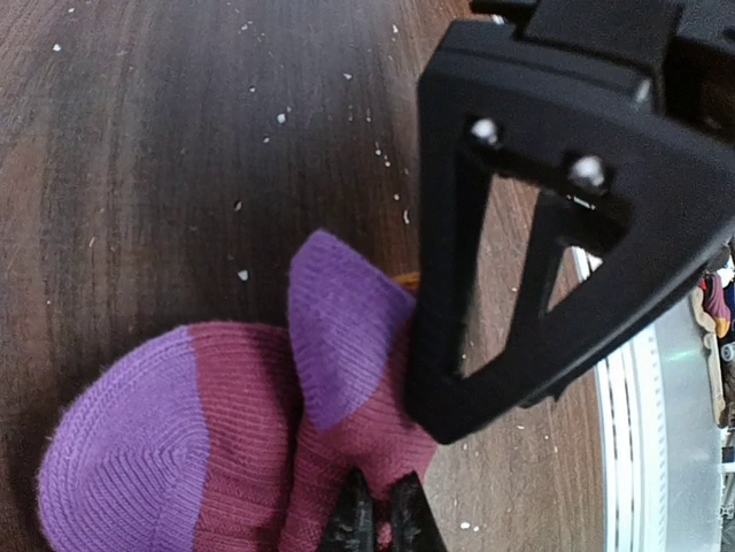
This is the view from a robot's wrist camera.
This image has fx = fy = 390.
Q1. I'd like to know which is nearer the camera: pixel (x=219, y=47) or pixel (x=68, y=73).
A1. pixel (x=68, y=73)

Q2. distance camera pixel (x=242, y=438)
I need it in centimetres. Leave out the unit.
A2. 9.0

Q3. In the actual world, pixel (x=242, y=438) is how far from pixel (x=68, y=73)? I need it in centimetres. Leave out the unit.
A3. 12.9

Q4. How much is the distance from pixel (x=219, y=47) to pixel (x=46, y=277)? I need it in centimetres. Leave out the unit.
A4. 10.3

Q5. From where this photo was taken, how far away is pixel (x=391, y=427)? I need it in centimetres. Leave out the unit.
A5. 8.6

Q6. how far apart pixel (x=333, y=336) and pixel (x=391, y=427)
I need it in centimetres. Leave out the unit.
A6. 2.6

